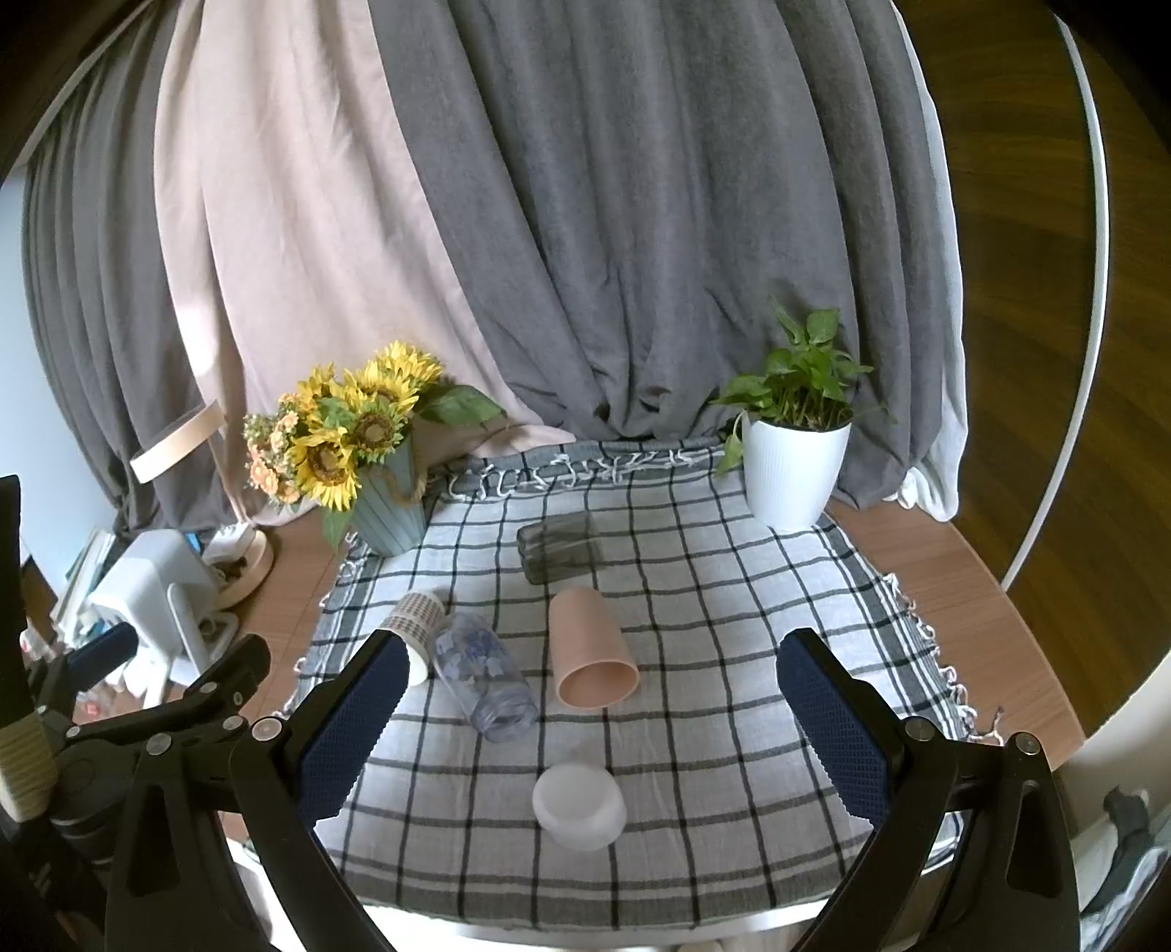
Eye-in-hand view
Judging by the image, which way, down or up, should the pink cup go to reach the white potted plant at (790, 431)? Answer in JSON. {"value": "up"}
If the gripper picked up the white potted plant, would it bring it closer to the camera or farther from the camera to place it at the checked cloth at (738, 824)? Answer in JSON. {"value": "closer"}
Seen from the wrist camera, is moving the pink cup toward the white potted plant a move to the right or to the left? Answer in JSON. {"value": "right"}
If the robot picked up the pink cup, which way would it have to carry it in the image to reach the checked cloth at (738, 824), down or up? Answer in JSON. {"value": "down"}
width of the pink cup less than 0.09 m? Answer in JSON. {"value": true}
